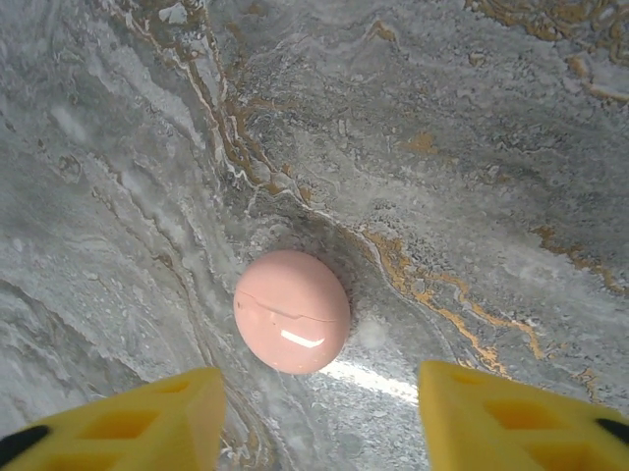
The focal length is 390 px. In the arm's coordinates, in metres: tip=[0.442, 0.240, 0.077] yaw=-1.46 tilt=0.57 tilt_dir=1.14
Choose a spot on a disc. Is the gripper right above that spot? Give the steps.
Disc: pixel (292, 311)
Going straight down, the gripper lands at: (394, 307)
Offset right in the picture ≈ -0.030 m
Offset up in the picture ≈ 0.001 m
Picture right, in the arm's axes = (cos(yaw), sin(yaw)) = (cos(-1.46), sin(-1.46)) = (0.111, -0.994)
Picture up, in the arm's axes = (-sin(yaw), cos(yaw)) = (0.994, 0.111)
Move = offset right × picture right + offset up × picture up = -0.030 × (0.111, -0.994) + 0.001 × (0.994, 0.111) = (-0.002, 0.030) m
Goal = tip + move = (0.442, 0.240) + (-0.002, 0.030) = (0.440, 0.270) m
Length of the move = √((-0.002)² + 0.030²) = 0.030 m
Lined up (within 0.02 m)? 0.030 ≥ 0.02, so no
